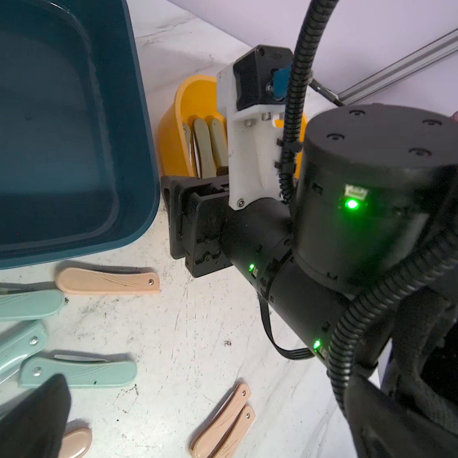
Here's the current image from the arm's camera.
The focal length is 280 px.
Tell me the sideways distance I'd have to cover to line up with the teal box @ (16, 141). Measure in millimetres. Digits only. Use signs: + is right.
-167
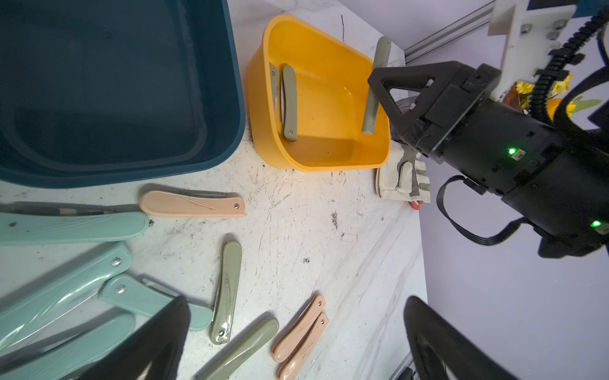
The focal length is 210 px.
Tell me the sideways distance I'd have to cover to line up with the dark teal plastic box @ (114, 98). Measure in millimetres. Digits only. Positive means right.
-158
